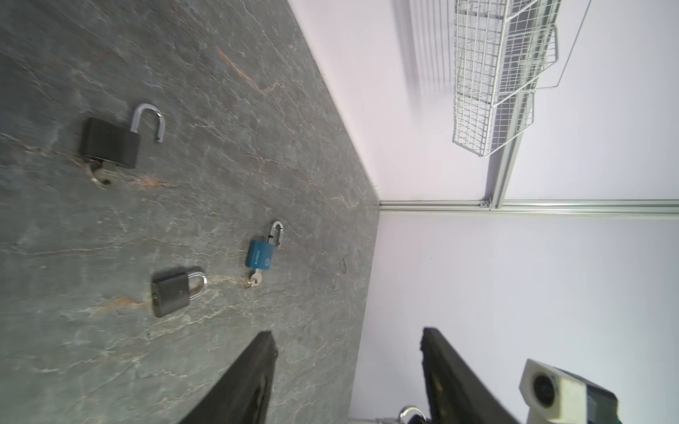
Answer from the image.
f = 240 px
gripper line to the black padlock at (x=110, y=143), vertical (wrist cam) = 0.047 m up.
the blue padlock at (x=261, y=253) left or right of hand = Left.
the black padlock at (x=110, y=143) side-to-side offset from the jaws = 0.182 m left.
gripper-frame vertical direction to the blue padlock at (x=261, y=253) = Down.
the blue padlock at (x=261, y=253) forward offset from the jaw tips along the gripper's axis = 0.210 m.
